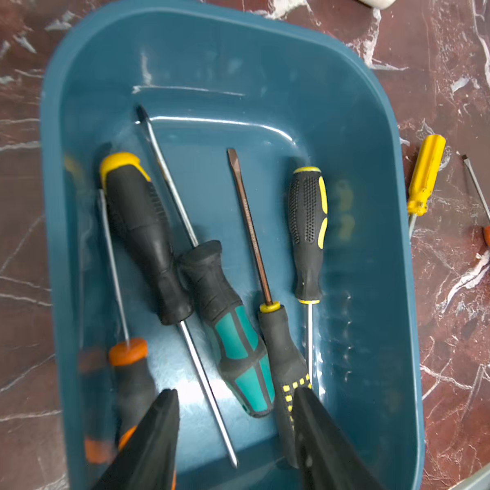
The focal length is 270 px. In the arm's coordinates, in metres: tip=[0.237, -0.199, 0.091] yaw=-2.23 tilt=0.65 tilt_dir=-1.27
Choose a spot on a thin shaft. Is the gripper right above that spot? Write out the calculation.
Thin shaft: at (231, 152)
Going straight down, the gripper lands at: (187, 344)
Error right in the image ~ 0.029 m
Error up in the image ~ 0.110 m
Image right, in the arm's axes = (cos(yaw), sin(yaw)) = (cos(-2.23), sin(-2.23)) = (-0.612, -0.790)
Image up, in the arm's axes = (-sin(yaw), cos(yaw)) = (0.790, -0.612)
Move = error right * image right + error up * image up = 0.029 * (-0.612, -0.790) + 0.110 * (0.790, -0.612) = (0.069, -0.090) m
New position = tip + move = (0.237, -0.199) + (0.069, -0.090) = (0.306, -0.289) m
Length of the move = sqrt(0.069**2 + (-0.090)**2) = 0.113 m
Lined up (within 0.02 m)? 0.113 >= 0.02, so no
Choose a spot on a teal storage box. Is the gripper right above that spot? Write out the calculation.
Teal storage box: at (239, 80)
Going straight down, the gripper lands at: (187, 344)
Error right in the image ~ 0.021 m
Error up in the image ~ 0.136 m
Image right, in the arm's axes = (cos(yaw), sin(yaw)) = (cos(-2.23), sin(-2.23)) = (-0.612, -0.790)
Image up, in the arm's axes = (-sin(yaw), cos(yaw)) = (0.790, -0.612)
Move = error right * image right + error up * image up = 0.021 * (-0.612, -0.790) + 0.136 * (0.790, -0.612) = (0.095, -0.100) m
New position = tip + move = (0.237, -0.199) + (0.095, -0.100) = (0.332, -0.299) m
Length of the move = sqrt(0.095**2 + (-0.100)**2) = 0.138 m
Lined up (within 0.02 m)? 0.138 >= 0.02, so no
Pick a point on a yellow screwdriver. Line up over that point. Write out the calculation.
Yellow screwdriver: at (433, 147)
Going straight down, the gripper lands at: (187, 344)
Error right in the image ~ 0.211 m
Error up in the image ~ 0.134 m
Image right, in the arm's axes = (cos(yaw), sin(yaw)) = (cos(-2.23), sin(-2.23)) = (-0.612, -0.790)
Image up, in the arm's axes = (-sin(yaw), cos(yaw)) = (0.790, -0.612)
Move = error right * image right + error up * image up = 0.211 * (-0.612, -0.790) + 0.134 * (0.790, -0.612) = (-0.023, -0.249) m
New position = tip + move = (0.237, -0.199) + (-0.023, -0.249) = (0.214, -0.448) m
Length of the move = sqrt((-0.023)**2 + (-0.249)**2) = 0.250 m
Lined up already (within 0.02 m)? 0.250 >= 0.02, so no
